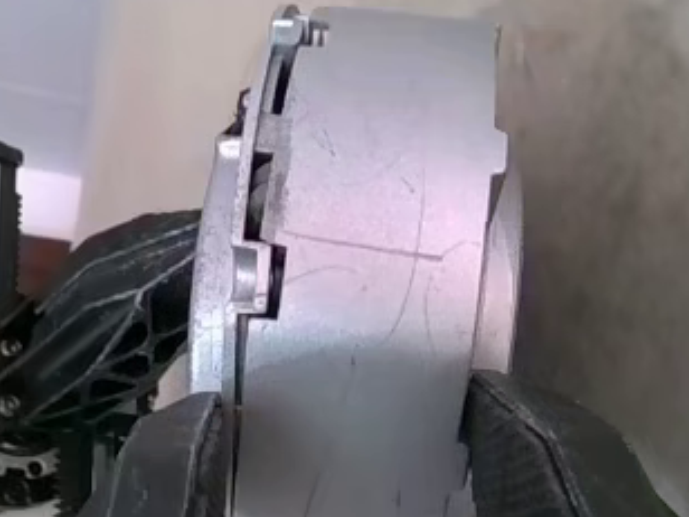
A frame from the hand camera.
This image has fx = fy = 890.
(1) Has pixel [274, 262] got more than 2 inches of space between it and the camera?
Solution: yep
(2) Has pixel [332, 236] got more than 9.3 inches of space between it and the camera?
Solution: nope
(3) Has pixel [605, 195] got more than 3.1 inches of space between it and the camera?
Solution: yep
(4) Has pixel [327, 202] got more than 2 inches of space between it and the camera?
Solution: yep
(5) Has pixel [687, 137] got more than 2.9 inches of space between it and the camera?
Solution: yep
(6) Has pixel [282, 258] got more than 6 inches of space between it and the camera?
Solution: nope
